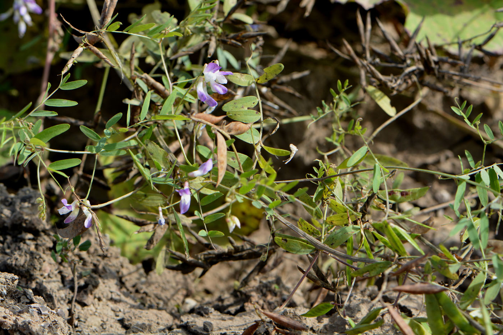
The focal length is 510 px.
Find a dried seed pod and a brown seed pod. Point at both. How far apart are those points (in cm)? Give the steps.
Dried seed pod: pixel (221, 157), depth: about 21.5 cm
Brown seed pod: pixel (207, 117), depth: about 22.6 cm
Difference in the image plane: about 1.9 cm
Depth difference = 22.6 - 21.5 = 1.1 cm
Straight-line distance = sqrt(difference in the image plane^2 + depth difference^2) = sqrt(1.9^2 + 1.1^2) = 2.2 cm
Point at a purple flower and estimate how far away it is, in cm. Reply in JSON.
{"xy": [213, 82], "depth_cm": 24.5}
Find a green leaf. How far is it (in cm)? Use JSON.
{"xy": [404, 194], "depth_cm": 26.3}
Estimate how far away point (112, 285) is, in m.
0.312
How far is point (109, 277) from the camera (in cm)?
31.5
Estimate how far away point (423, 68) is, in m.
0.350
